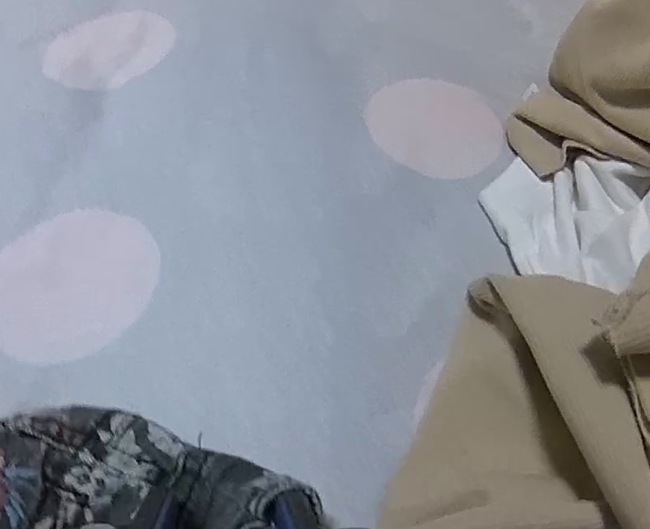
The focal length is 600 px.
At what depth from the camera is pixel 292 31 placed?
0.337m

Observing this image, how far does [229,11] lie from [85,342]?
0.729 ft

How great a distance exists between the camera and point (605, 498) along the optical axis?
152 millimetres

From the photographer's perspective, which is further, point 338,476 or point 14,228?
point 14,228

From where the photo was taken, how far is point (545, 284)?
0.687ft

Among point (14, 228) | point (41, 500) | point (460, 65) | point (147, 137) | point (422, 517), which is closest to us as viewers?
point (41, 500)

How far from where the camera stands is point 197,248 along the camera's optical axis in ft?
0.809

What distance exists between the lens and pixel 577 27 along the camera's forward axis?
284 millimetres

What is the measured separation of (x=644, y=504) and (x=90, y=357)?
0.192 metres

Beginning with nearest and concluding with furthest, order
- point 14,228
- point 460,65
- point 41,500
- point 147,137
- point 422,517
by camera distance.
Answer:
point 41,500
point 422,517
point 14,228
point 147,137
point 460,65

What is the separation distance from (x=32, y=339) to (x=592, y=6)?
29.7 cm

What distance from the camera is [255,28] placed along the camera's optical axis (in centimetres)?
33.4

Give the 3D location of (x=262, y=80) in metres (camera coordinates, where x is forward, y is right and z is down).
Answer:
(0.309, -0.030, -0.096)

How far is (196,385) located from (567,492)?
13.3 centimetres

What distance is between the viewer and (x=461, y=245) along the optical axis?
26.7cm

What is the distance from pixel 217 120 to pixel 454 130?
0.392 ft

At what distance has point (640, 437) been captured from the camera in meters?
0.155

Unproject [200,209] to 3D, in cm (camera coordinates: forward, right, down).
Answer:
(25.8, -5.2, -2.4)

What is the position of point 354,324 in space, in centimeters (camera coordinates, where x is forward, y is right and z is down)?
(23.8, 1.2, 2.3)

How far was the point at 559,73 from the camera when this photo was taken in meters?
0.311

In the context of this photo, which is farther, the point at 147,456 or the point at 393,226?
the point at 393,226
